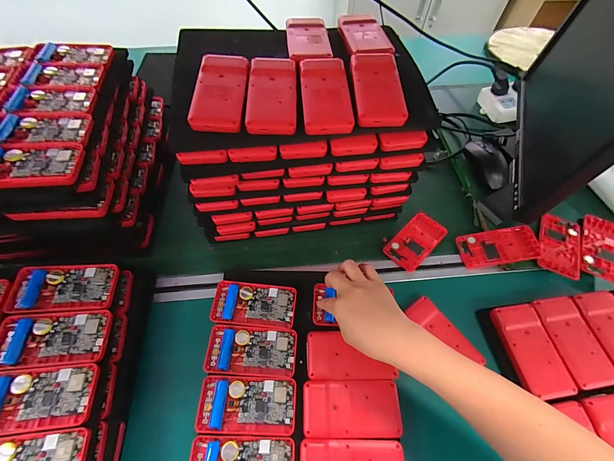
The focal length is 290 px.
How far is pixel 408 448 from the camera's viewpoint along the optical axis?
0.377 m

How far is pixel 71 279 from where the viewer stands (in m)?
0.392

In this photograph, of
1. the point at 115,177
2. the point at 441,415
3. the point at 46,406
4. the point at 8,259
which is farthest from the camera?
the point at 8,259

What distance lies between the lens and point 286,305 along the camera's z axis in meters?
0.435

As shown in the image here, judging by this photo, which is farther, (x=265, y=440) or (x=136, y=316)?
(x=136, y=316)

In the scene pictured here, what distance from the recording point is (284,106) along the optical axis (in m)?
0.363

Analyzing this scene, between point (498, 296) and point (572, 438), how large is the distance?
9.37 inches

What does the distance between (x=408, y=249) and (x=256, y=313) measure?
275mm

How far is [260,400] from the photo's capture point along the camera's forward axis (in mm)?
371

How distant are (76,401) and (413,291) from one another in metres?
0.463

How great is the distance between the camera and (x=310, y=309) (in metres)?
0.435

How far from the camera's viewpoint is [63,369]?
0.337 meters

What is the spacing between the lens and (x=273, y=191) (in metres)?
0.435

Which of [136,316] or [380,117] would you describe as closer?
[380,117]

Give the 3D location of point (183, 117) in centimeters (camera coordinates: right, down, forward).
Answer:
(-14.9, -13.6, 34.8)

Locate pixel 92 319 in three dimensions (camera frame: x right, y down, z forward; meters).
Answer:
(-0.272, 0.113, 0.368)

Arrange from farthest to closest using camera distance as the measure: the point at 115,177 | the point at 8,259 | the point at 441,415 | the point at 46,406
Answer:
the point at 8,259 > the point at 115,177 > the point at 441,415 > the point at 46,406

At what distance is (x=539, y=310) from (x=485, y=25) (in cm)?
171.2

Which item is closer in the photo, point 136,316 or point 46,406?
point 46,406

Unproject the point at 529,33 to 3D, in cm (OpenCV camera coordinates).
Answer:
(66.3, -58.6, 86.3)

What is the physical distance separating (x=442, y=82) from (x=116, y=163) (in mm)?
763

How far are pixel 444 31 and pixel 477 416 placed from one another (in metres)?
1.820

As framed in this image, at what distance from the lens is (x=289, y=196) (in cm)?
44.4
